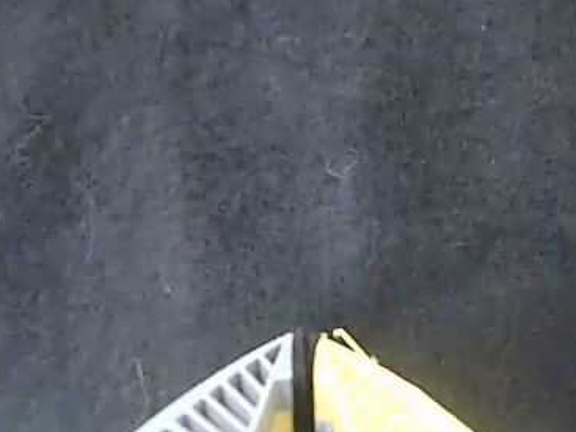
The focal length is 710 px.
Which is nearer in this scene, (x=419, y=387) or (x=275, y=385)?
(x=275, y=385)

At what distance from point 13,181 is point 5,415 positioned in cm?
4.5

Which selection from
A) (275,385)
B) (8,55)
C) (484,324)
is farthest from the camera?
(8,55)

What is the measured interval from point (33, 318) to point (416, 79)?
0.285 feet

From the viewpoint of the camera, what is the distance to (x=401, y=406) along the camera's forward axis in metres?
0.103

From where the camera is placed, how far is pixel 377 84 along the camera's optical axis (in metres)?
0.138

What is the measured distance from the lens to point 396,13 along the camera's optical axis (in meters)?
0.140

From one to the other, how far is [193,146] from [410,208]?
44 millimetres

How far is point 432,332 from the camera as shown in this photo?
13.1 cm

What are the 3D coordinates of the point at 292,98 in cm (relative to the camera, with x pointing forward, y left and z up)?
(14.0, -0.1, 2.3)

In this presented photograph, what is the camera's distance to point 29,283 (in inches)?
5.60

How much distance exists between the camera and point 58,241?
5.62 inches

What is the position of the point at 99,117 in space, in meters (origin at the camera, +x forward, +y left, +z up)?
(0.145, 0.037, 0.020)

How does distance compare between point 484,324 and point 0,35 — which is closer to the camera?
point 484,324

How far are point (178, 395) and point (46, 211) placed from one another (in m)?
0.044

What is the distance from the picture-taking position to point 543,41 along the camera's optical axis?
0.443ft

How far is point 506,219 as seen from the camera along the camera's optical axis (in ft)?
0.431

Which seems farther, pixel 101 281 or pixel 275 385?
pixel 101 281

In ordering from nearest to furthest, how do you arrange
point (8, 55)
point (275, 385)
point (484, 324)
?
point (275, 385), point (484, 324), point (8, 55)

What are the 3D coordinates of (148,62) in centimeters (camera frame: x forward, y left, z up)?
(14.6, 2.8, 3.1)

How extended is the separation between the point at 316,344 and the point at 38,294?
55mm

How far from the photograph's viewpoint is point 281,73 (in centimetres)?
14.1
